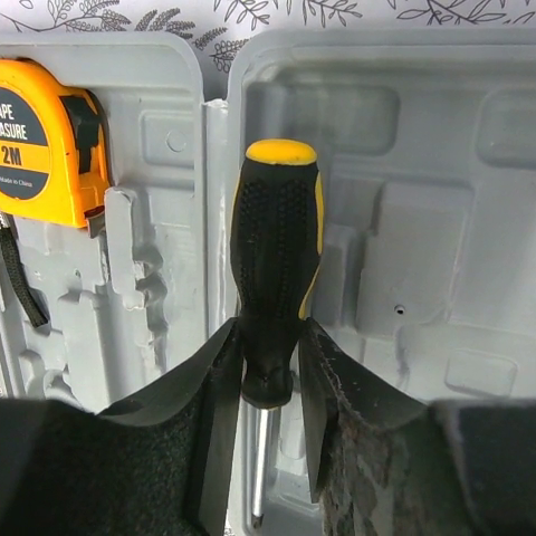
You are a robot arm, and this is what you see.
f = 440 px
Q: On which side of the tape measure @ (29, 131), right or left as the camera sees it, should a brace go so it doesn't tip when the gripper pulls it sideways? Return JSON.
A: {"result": "right"}
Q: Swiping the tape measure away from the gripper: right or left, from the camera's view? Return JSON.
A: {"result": "left"}
